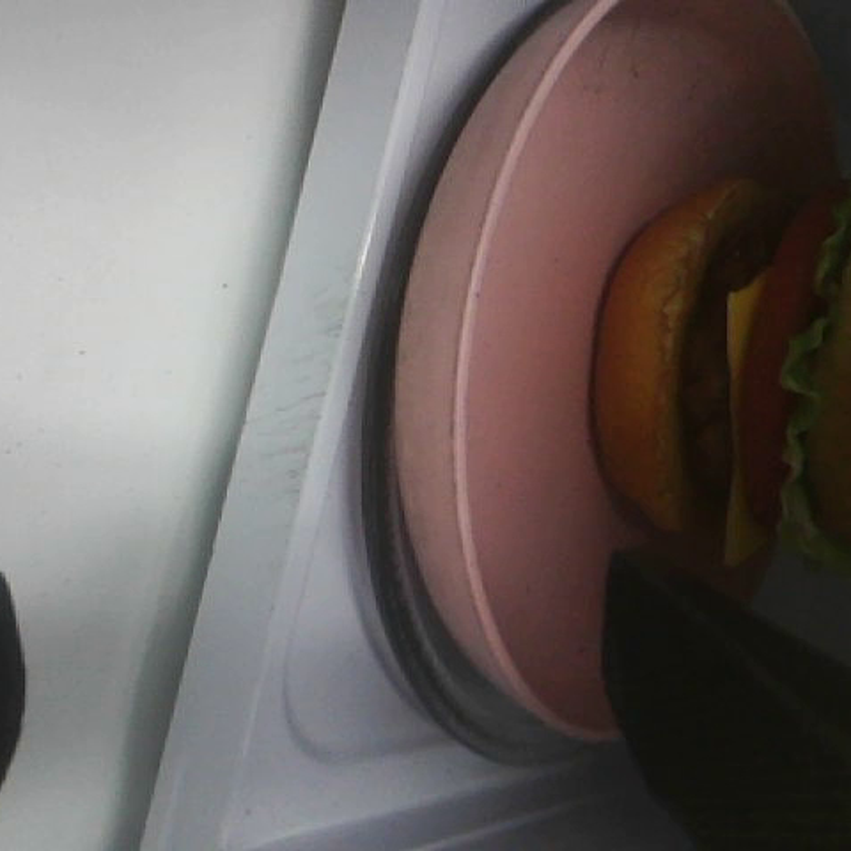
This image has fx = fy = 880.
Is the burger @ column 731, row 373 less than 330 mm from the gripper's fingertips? yep
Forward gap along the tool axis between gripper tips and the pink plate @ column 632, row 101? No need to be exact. The pink plate @ column 632, row 101 is 17 cm ahead.
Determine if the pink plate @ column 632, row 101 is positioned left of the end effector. nope
